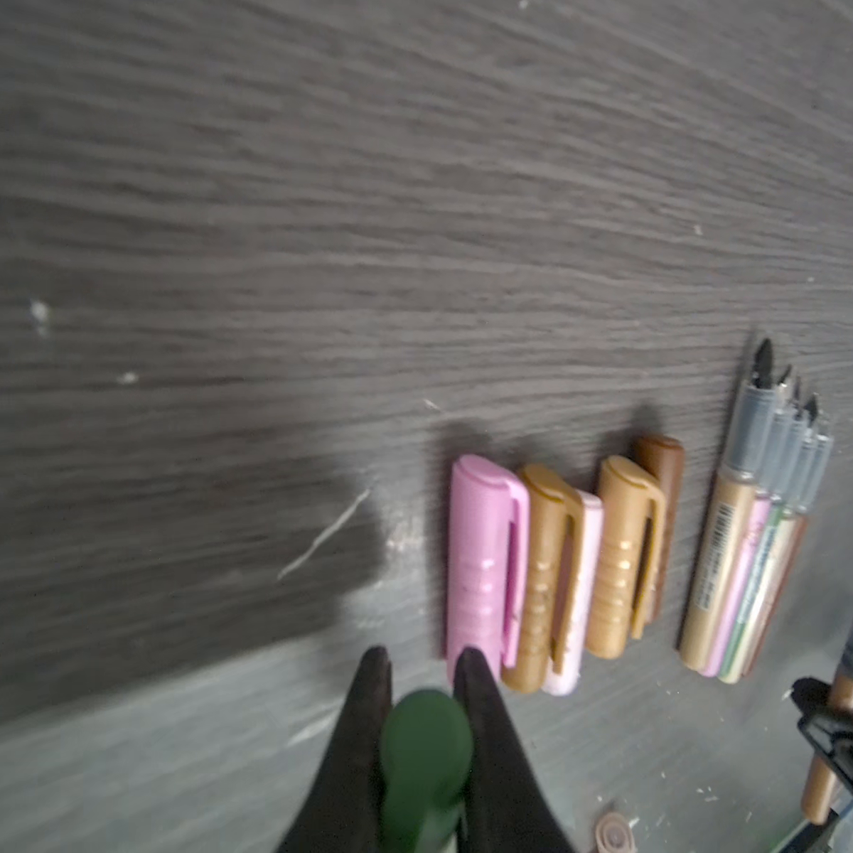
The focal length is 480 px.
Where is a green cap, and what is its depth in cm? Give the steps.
Location: (425, 745)
Edge pixels: (379, 770), (470, 770)
Apparent size = 470 − 379 = 91 px
Real size ≈ 1.2 cm
Distance = focal length × real size / apparent size = 480 × 1.2 / 91 = 6.3 cm
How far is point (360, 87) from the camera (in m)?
0.07
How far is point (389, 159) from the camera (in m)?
0.08
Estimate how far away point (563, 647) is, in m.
0.12
